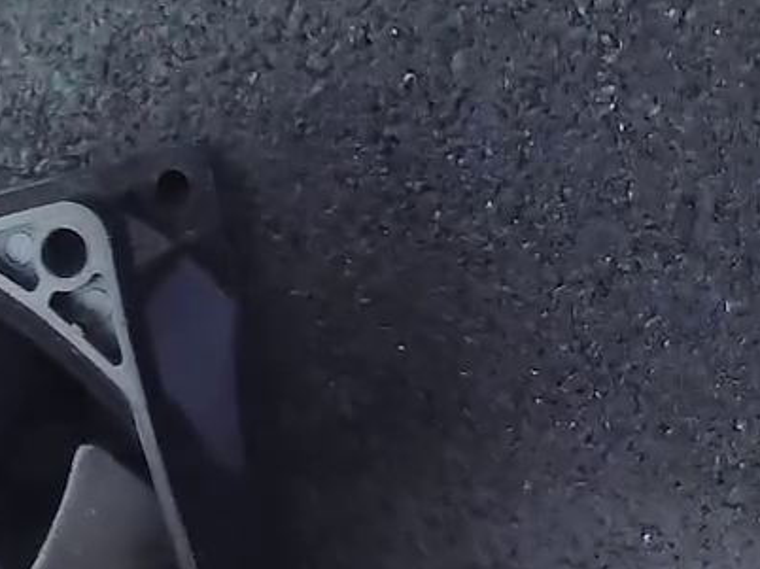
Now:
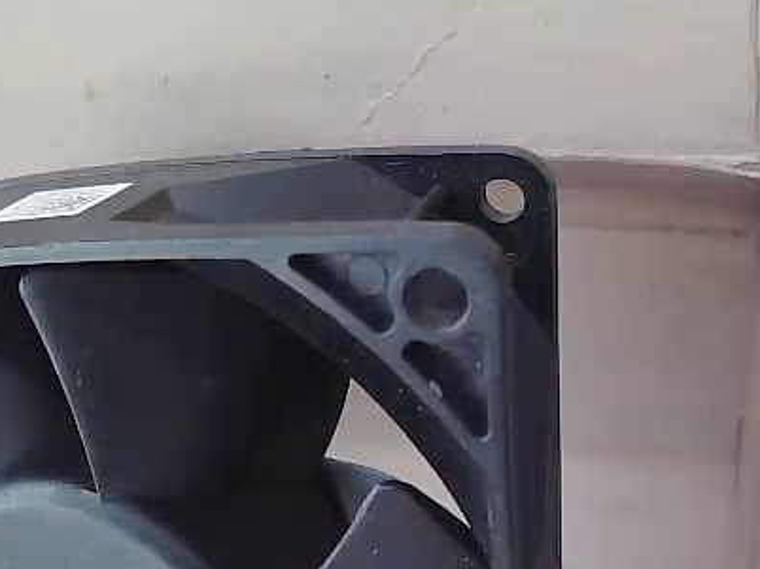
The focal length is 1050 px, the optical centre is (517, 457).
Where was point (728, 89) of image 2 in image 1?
out of view
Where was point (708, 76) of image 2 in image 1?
out of view
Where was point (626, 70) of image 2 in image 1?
out of view
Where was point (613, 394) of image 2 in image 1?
out of view
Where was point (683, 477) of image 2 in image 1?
out of view
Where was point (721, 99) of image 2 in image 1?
out of view
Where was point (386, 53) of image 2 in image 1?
out of view
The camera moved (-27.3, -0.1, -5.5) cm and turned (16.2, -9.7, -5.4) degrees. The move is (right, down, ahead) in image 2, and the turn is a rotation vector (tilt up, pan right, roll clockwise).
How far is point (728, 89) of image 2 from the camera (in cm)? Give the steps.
Match in image 1: out of view, so can't triangulate
Depth by eye ≈ 20.7 cm
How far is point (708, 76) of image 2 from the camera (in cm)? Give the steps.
Match in image 1: out of view, so can't triangulate
Depth by eye ≈ 20.7 cm
